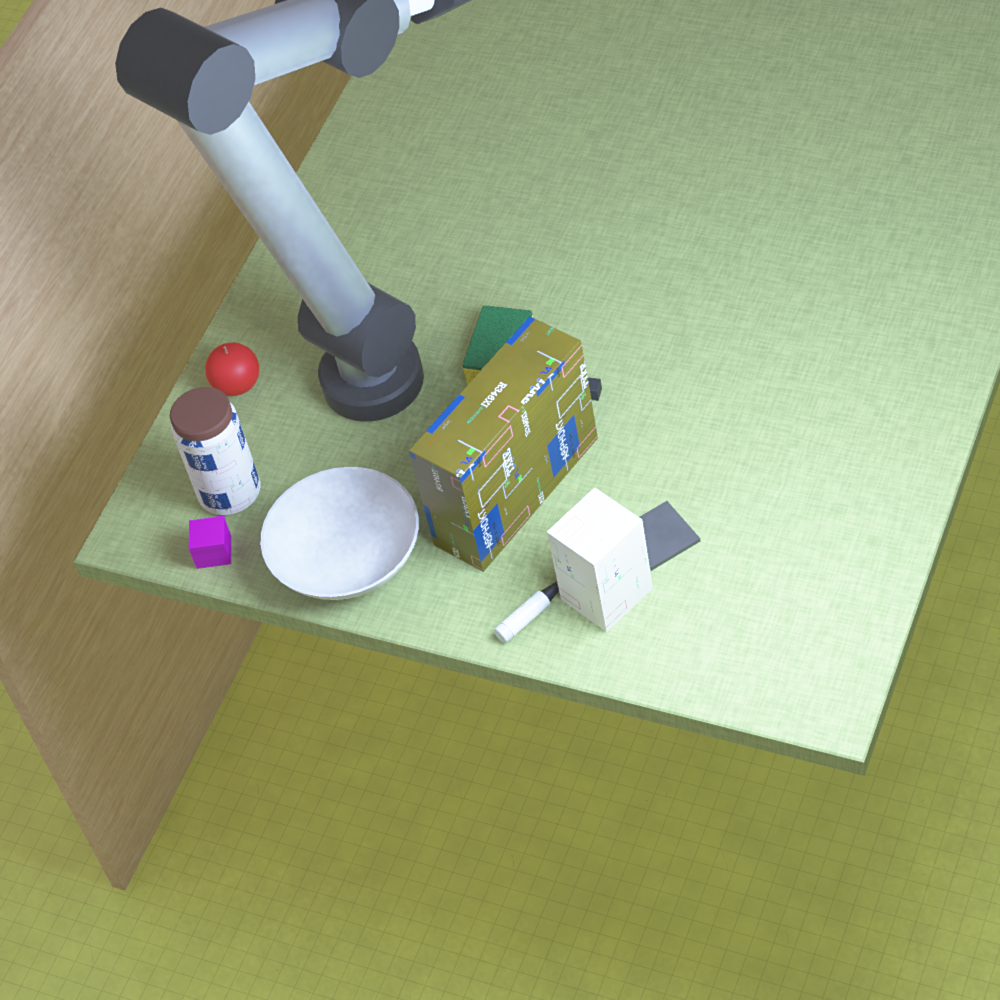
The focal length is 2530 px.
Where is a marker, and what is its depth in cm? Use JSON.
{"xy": [526, 613], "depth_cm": 262.5}
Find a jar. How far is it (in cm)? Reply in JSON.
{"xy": [214, 450], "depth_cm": 268.6}
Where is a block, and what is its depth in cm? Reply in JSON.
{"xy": [210, 542], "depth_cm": 271.2}
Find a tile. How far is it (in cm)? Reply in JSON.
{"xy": [666, 534], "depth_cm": 267.5}
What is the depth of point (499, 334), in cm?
283.5
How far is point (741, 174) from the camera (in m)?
2.983
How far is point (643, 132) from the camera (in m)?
3.048
